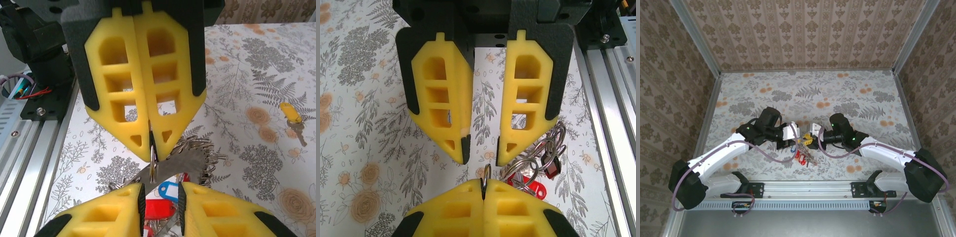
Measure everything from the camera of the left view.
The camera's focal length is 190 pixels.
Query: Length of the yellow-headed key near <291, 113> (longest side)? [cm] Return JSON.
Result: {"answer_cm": 4.8}
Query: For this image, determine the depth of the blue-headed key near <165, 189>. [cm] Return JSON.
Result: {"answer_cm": 24.4}
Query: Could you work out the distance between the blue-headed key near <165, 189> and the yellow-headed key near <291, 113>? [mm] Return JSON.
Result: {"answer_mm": 254}
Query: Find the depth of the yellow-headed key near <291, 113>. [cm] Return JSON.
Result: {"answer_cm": 32.7}
